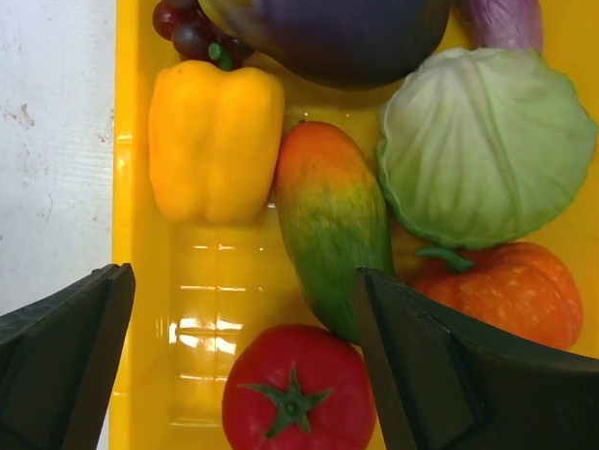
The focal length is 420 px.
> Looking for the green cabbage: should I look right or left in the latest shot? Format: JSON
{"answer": "right"}
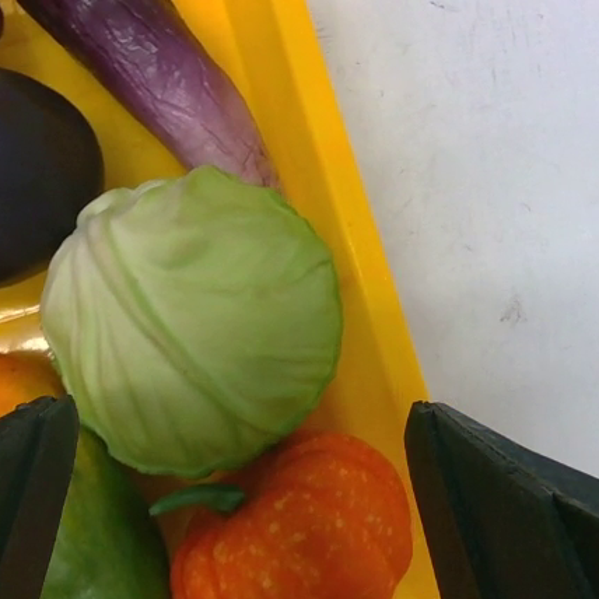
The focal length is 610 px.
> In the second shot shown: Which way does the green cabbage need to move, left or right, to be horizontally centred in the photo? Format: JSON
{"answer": "right"}
